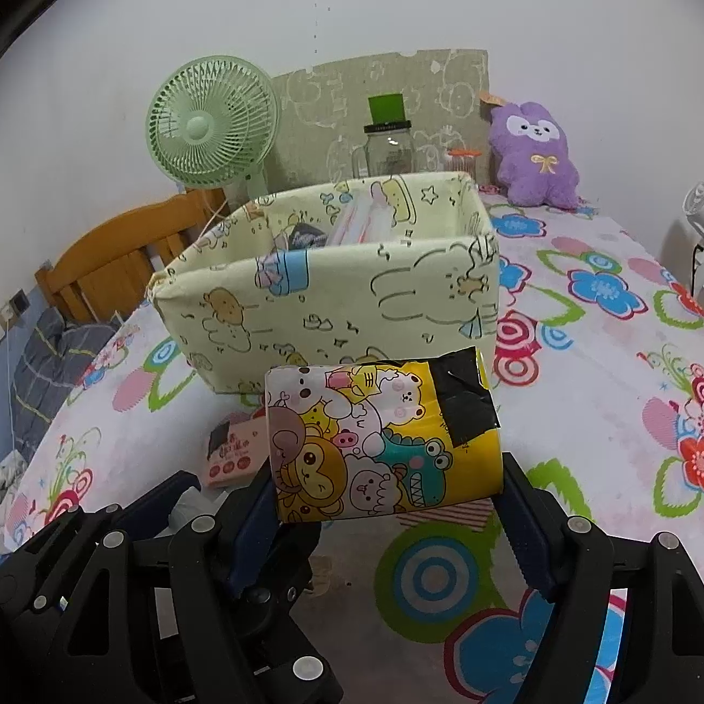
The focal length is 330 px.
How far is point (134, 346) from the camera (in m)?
0.303
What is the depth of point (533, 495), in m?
0.086
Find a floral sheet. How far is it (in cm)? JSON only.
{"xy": [630, 411], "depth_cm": 16.5}
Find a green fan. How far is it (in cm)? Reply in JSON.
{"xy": [214, 113], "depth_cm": 29.5}
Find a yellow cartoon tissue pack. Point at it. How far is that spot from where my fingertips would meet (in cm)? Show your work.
Where the fingertips would meet: pixel (393, 463), depth: about 12.9 cm
Yellow cartoon tissue pack: pixel (373, 438), depth: about 9.9 cm
Forward = object depth - fingertip depth = 9.9 - 12.9 = -3.0 cm
Right of the fingertips: about -0.6 cm
Down from the fingertips: about -1.6 cm
Straight-line distance = sqrt(forward^2 + right^2 + down^2) = sqrt((-3.0)^2 + (-0.6)^2 + (-1.6)^2) = 3.5 cm
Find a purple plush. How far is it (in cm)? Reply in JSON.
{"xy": [536, 169], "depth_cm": 40.0}
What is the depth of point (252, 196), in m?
0.480
